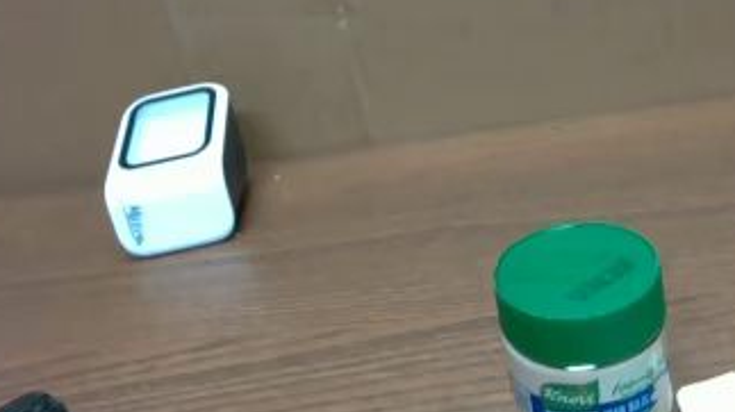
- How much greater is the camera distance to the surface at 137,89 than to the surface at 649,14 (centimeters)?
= 13.5
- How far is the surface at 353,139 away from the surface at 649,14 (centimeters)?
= 26.7
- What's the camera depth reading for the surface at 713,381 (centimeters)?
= 30.8
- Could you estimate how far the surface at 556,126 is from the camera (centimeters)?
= 58.7
